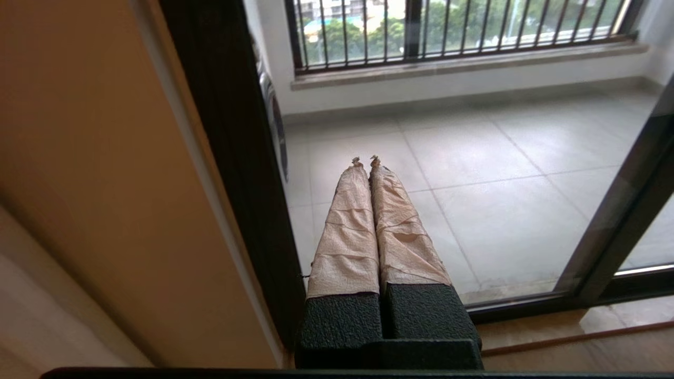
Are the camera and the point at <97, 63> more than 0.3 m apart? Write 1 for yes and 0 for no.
1
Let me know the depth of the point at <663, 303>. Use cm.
It's roughly 115.2 cm from the lens.
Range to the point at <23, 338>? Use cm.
The camera is 62.0 cm from the point at <23, 338>.
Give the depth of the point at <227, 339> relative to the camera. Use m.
About 0.902 m from the camera.
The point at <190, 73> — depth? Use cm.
Estimated at 54.3 cm.
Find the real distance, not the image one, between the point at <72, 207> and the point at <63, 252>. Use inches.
About 5.7 in, straight-line.
